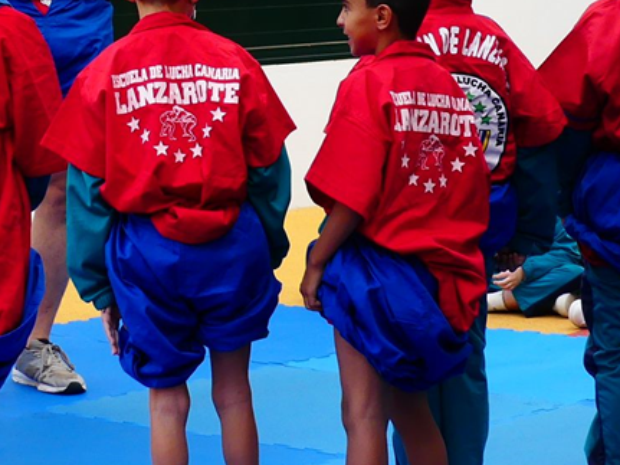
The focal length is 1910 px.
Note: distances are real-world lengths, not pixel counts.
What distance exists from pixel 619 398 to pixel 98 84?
1435 millimetres

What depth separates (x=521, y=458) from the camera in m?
5.25

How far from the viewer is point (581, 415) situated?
574 cm

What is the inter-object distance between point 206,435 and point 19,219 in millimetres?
1154

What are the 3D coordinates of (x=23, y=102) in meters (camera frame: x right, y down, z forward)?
(-0.67, -0.30, 4.45)

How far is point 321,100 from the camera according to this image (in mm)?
9736

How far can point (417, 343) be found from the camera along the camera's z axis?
3937 millimetres

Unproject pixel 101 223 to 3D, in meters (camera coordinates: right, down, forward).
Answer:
(-0.45, -0.02, 4.10)

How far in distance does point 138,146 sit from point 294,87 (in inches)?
222

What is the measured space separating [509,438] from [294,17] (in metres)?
4.54

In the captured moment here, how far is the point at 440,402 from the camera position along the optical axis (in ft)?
14.1

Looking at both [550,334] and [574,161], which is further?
[550,334]

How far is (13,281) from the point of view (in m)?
4.53

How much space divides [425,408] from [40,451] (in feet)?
5.14

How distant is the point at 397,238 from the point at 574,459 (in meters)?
1.53

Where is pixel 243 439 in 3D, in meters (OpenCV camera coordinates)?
(-0.14, 0.44, 4.09)

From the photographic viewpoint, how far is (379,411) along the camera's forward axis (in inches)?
159

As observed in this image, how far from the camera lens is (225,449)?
4055 millimetres

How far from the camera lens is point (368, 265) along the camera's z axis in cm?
397
